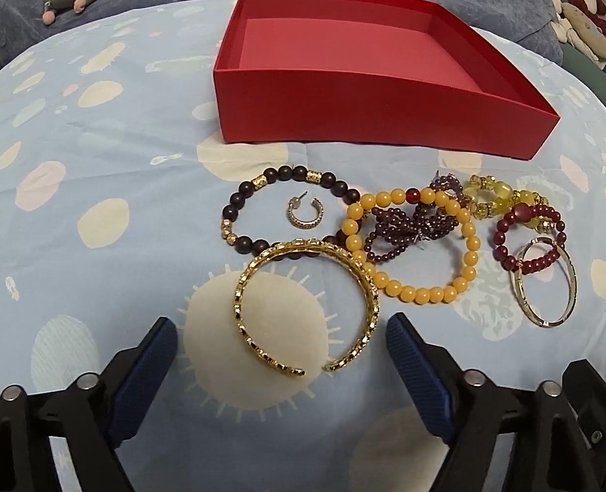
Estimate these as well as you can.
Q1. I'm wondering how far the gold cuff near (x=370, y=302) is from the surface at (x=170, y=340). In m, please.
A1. approx 0.084 m

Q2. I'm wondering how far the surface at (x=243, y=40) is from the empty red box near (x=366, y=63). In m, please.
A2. approx 0.123 m

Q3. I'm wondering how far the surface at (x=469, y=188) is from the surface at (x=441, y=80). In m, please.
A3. approx 0.146 m

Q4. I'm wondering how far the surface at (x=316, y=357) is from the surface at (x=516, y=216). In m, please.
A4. approx 0.139 m

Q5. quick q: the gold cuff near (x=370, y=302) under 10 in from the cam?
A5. Yes

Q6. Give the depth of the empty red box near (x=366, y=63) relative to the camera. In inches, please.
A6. Close to 9.2 in.

